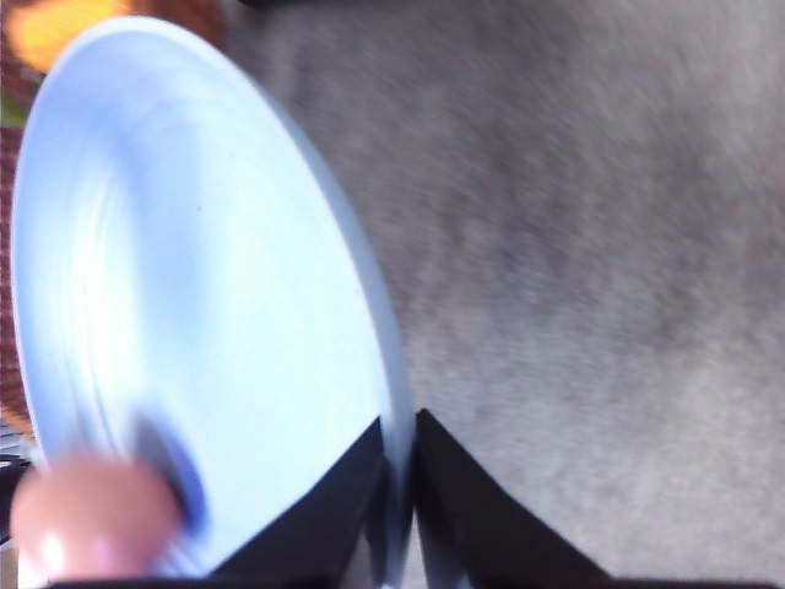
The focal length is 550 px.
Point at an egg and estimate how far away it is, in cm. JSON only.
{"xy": [93, 515], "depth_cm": 17.7}
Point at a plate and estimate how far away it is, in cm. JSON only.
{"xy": [202, 313], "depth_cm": 17.5}
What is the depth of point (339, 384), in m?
0.14
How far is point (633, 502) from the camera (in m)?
0.17
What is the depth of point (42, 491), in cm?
18.2
